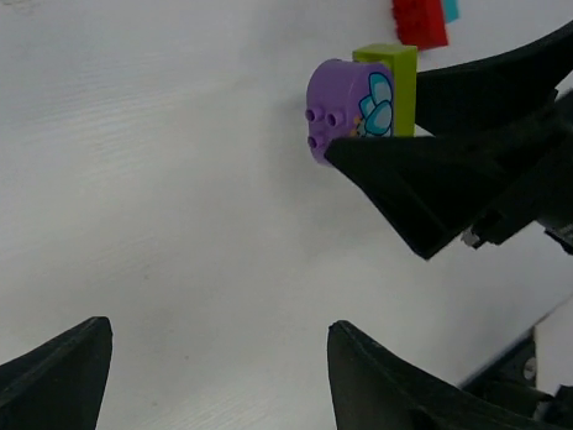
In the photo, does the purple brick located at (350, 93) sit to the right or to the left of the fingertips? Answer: right
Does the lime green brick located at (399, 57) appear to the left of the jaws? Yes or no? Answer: no
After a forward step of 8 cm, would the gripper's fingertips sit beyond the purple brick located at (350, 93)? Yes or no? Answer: no
